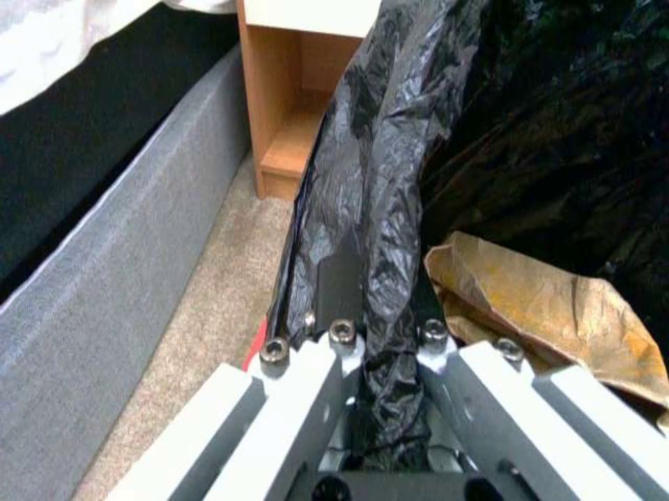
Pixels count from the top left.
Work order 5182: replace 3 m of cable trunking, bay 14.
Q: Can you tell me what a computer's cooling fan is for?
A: It moves air over hot parts, such as the processor, to keep them from overheating.
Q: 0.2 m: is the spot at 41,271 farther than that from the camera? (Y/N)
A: Y
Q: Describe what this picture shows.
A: A gripper reaches down into a carpeted room with shiny black plastic between its fingers, next to a grey fabric-covered base and a wooden piece of furniture.
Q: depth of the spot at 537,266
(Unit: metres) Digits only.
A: 0.232
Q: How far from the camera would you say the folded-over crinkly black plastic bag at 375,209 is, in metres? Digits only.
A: 0.100
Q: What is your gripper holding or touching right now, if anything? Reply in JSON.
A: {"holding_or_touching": "crinkly black plastic"}
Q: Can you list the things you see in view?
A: I see black plastic, a crumpled brown paper item, a wooden piece of furniture with an open compartment, a grey fabric-covered base, beige carpet and my gripper.
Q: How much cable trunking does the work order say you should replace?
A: The work order says to replace 3 m of cable trunking.
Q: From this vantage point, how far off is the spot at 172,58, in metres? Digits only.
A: 0.543
